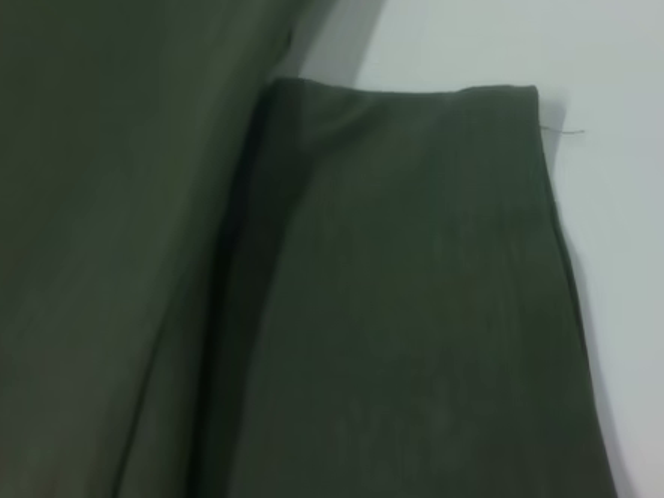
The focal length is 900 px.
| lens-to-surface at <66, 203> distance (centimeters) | 27 |
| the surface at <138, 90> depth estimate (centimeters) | 28 |
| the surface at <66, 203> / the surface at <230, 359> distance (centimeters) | 7 |
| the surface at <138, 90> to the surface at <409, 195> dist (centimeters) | 9 |
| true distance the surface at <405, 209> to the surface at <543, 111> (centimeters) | 5 |
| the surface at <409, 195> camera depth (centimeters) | 25 |
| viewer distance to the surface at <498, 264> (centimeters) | 24 |
